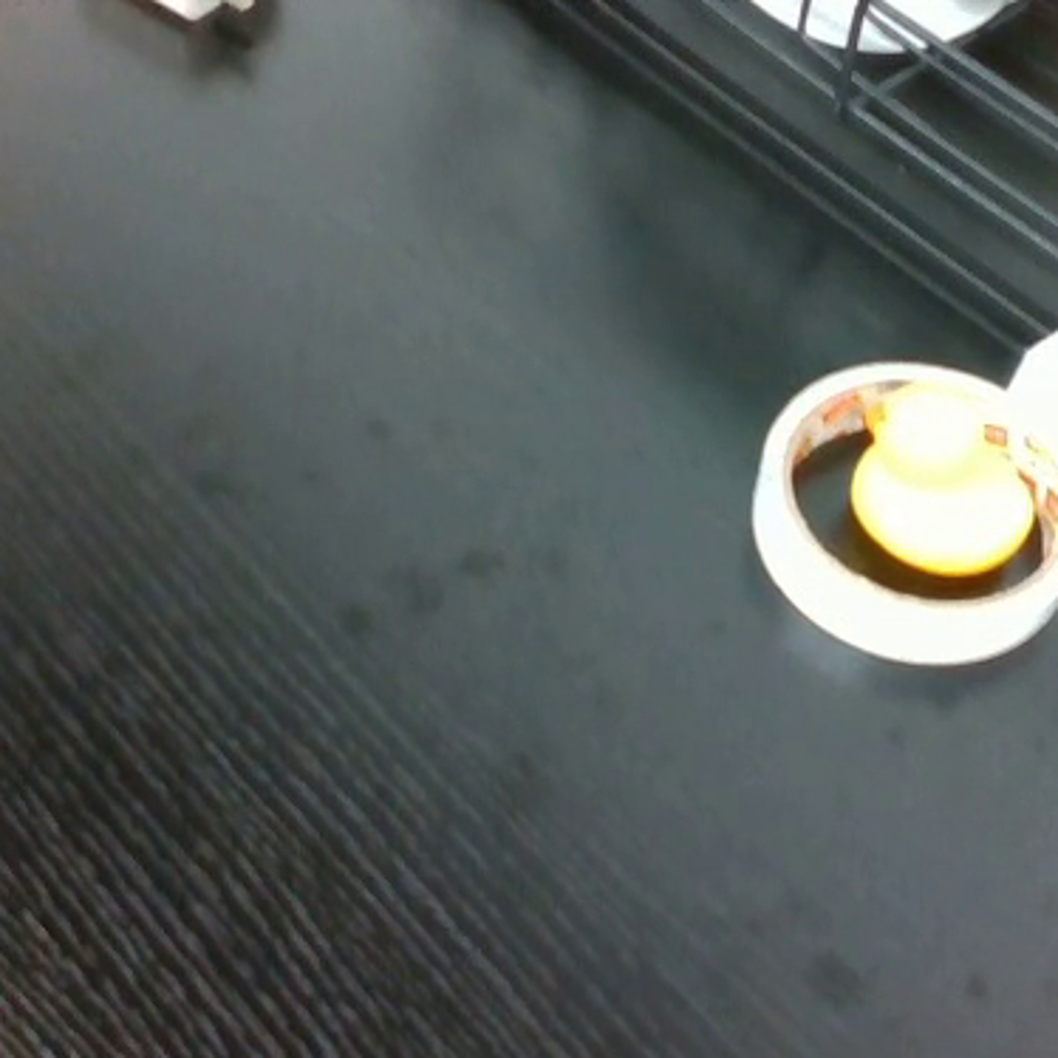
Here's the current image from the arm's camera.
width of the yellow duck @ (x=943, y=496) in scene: 4 centimeters
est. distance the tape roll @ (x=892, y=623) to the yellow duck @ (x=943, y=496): 4 centimeters
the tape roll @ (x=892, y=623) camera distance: 46 centimeters
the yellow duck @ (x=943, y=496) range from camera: 47 centimeters
